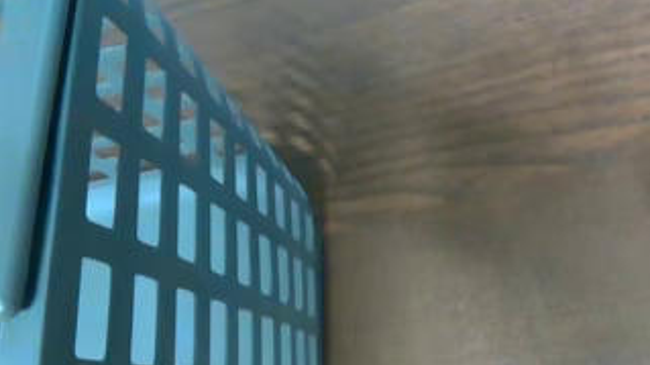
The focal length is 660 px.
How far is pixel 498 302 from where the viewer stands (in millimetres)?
362

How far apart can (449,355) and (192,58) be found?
0.214 m

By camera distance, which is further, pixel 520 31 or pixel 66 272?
pixel 520 31

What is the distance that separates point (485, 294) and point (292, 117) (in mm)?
177

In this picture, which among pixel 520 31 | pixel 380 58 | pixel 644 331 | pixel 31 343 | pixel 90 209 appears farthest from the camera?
pixel 380 58

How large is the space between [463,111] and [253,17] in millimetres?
178

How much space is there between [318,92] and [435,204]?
0.380 ft

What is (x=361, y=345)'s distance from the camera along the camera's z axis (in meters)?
0.383

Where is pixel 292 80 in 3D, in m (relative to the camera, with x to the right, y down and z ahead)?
(-0.022, -0.069, 0.462)

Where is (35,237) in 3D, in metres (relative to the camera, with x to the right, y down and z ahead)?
(-0.058, 0.011, 0.136)

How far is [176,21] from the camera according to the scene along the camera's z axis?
20.48 inches

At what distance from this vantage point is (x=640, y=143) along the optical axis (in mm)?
361

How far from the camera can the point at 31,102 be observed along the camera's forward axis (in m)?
0.140

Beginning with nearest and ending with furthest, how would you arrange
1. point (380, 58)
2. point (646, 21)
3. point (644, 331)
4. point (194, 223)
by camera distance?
point (194, 223), point (644, 331), point (646, 21), point (380, 58)

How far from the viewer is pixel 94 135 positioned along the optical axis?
0.641ft

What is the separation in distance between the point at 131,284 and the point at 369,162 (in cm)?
24.9

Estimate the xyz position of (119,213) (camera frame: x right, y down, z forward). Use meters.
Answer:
(-0.057, 0.009, 0.188)

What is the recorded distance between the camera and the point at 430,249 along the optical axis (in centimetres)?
38.6

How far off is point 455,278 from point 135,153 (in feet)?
0.746

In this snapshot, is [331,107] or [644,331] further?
[331,107]

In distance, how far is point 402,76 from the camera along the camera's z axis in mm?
430

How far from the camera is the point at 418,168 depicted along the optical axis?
40.5 centimetres

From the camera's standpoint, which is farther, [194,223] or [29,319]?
[194,223]
